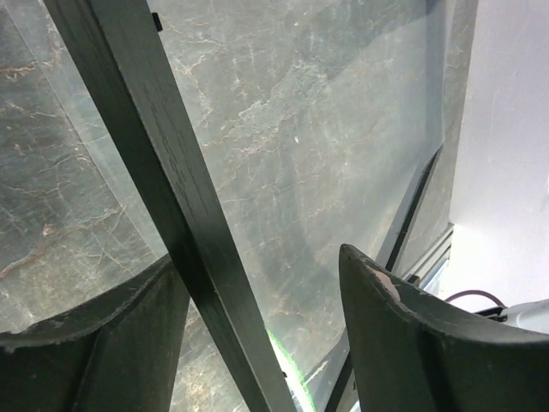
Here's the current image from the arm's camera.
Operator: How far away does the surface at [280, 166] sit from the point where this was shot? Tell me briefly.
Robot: Roughly 25.6 centimetres.
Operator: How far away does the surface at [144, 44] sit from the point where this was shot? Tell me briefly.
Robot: Roughly 9.1 centimetres.
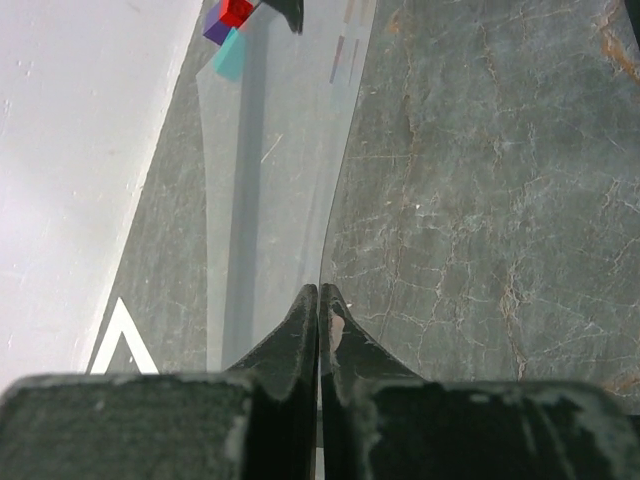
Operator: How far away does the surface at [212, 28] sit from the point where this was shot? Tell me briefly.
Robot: Roughly 51.5 centimetres.
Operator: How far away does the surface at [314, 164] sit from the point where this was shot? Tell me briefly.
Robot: Roughly 35.4 centimetres.
